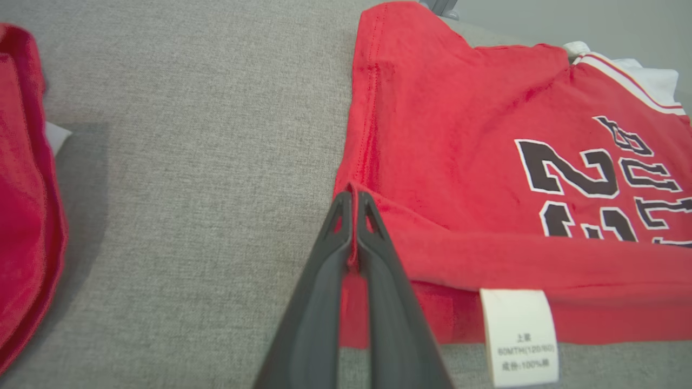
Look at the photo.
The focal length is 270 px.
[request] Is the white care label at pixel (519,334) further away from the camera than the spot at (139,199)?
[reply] No.
